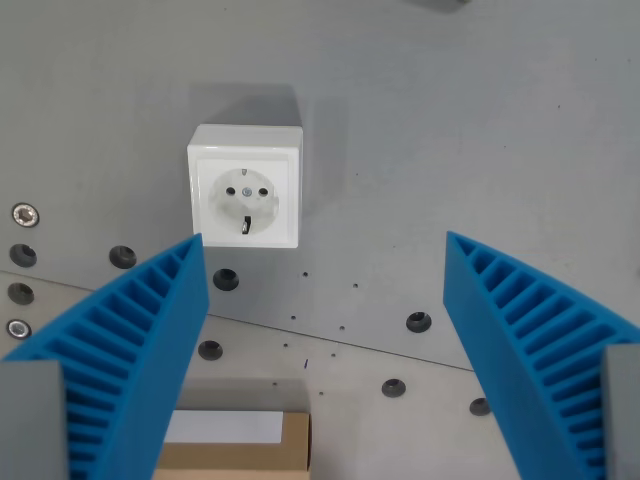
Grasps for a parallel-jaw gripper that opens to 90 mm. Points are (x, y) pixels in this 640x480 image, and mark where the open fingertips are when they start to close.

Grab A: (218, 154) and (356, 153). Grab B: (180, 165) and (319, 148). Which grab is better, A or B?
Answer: B

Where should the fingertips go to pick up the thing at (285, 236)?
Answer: [[181, 180], [318, 183]]

